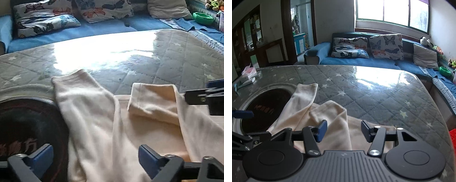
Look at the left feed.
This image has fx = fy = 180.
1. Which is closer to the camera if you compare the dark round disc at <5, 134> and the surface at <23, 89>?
Closer: the dark round disc at <5, 134>
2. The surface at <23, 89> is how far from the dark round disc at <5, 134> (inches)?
~4 in
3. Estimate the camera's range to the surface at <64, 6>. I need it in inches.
Around 62 in.
